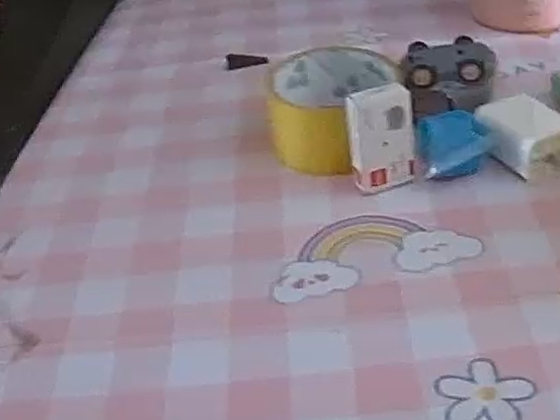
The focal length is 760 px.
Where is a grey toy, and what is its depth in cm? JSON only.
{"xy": [448, 77], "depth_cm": 44.3}
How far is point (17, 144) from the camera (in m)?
0.500
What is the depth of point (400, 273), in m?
0.363
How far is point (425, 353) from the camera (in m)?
0.322
